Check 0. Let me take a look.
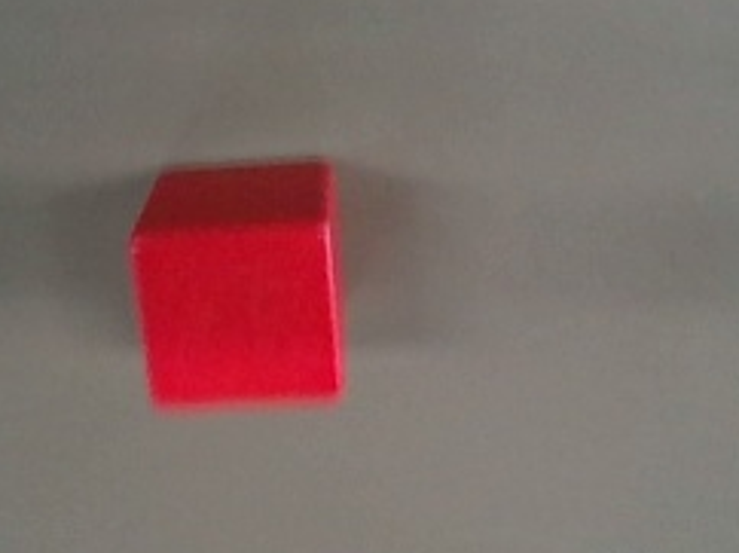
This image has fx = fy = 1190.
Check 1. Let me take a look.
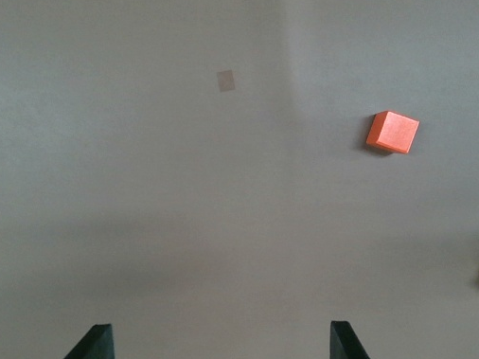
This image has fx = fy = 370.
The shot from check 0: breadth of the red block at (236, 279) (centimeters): 5.1
